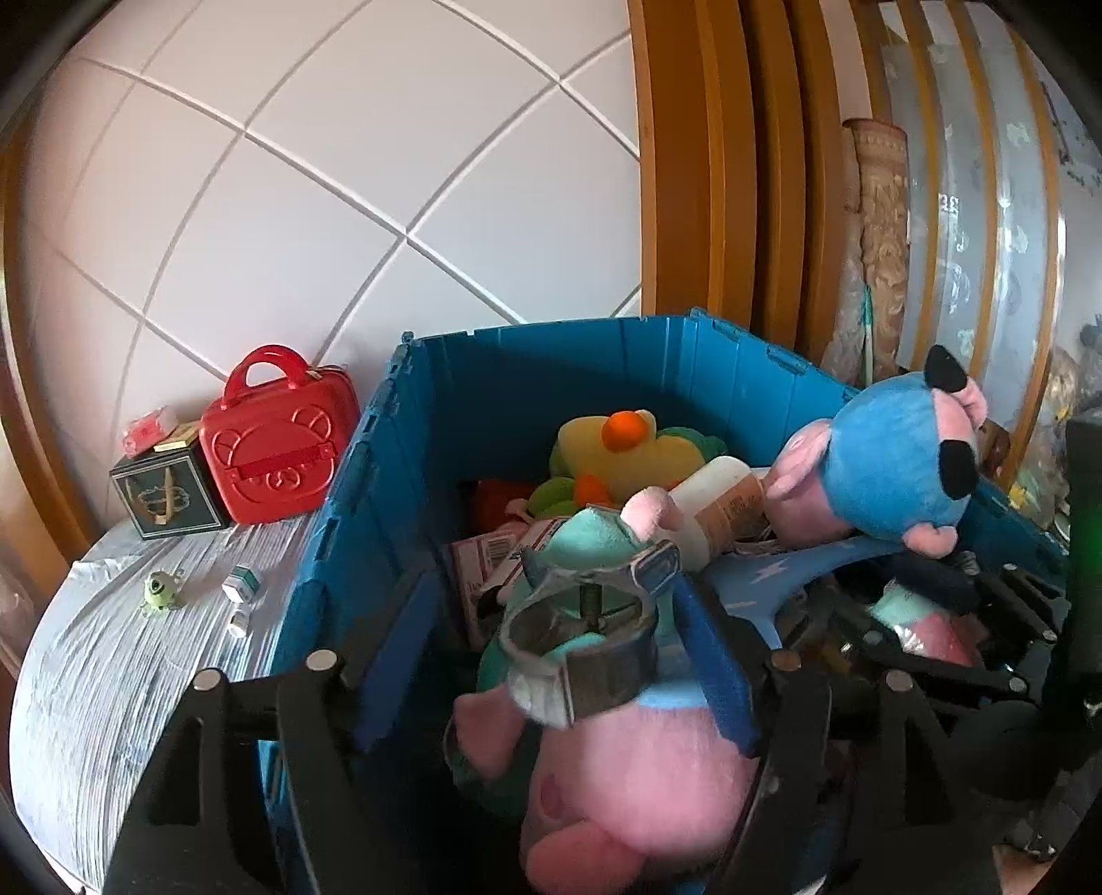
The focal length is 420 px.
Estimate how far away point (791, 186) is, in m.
0.607
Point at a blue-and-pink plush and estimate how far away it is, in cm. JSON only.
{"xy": [889, 462], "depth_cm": 16.6}
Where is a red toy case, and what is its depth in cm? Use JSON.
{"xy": [276, 448], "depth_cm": 59.2}
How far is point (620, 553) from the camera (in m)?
0.177
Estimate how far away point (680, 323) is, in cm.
55.6
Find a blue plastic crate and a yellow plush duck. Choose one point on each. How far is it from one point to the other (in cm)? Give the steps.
Blue plastic crate: pixel (496, 386), depth ≈ 55.7 cm
Yellow plush duck: pixel (620, 448), depth ≈ 39.7 cm
Difference in the image plane ≈ 16.4 cm
Depth difference = 55.7 − 39.7 = 16.0 cm
Straight-line distance = √(difference in the image plane² + depth difference²) = √(16.4² + 16.0²) = 22.9 cm
